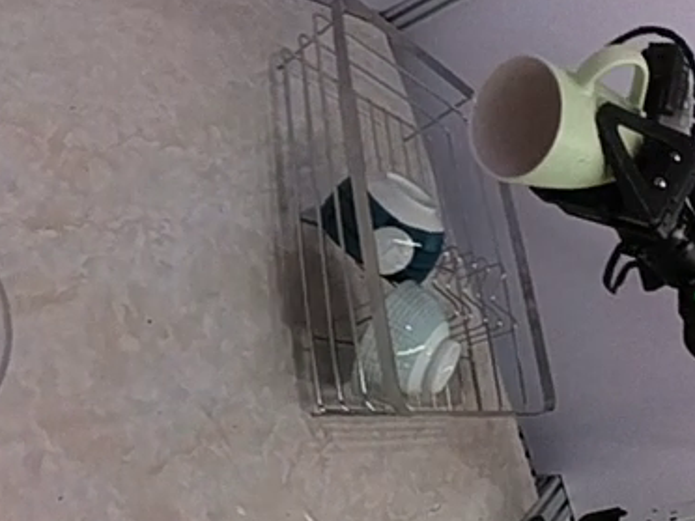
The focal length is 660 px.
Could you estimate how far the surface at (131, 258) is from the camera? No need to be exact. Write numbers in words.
Four hundred fifty-nine millimetres.
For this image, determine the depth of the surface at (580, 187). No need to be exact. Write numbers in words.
Four hundred eleven millimetres.
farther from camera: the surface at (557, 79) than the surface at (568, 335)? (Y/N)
N.
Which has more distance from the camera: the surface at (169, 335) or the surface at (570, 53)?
The surface at (570, 53).
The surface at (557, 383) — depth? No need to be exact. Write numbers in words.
Eight hundred ninety-eight millimetres.
